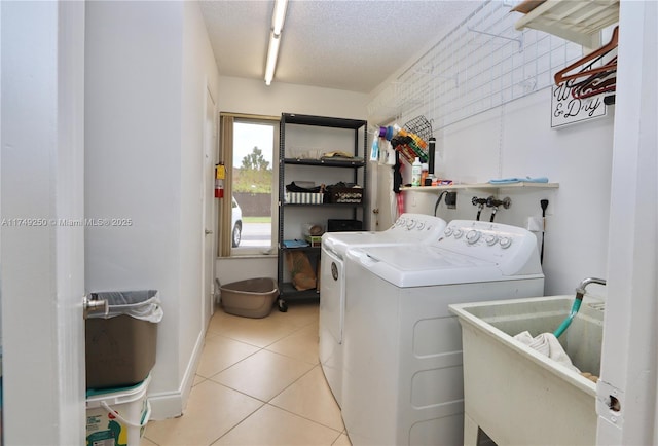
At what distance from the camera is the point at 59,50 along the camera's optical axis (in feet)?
1.54

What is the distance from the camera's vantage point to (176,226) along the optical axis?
164 centimetres

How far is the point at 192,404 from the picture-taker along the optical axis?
1826 millimetres

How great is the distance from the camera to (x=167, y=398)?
1.70m

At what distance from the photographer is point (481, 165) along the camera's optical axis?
194cm

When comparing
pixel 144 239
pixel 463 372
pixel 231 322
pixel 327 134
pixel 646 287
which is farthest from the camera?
pixel 327 134

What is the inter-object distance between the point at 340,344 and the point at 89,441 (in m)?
1.17

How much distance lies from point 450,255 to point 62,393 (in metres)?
1.42

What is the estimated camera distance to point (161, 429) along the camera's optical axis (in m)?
1.64

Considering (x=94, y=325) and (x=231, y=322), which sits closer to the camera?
(x=94, y=325)

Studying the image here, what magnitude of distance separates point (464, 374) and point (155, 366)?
1524mm

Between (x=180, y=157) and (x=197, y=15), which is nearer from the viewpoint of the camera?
(x=180, y=157)

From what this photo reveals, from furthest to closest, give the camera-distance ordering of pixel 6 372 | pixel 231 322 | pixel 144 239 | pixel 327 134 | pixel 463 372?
pixel 327 134, pixel 231 322, pixel 144 239, pixel 463 372, pixel 6 372

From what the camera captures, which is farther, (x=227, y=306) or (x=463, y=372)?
(x=227, y=306)

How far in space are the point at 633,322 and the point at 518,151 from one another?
5.09 feet

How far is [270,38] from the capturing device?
2.56m

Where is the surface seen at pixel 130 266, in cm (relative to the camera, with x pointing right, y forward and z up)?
(-99, 157, -22)

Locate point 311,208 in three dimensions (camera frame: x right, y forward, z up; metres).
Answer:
(-0.21, 3.73, 0.18)

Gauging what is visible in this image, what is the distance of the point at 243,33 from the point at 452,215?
84.9 inches

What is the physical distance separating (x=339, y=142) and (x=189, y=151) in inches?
87.0

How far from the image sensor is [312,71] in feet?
10.5

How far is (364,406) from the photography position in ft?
4.57

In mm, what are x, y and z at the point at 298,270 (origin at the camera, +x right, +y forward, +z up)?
(-347, 3615, -547)
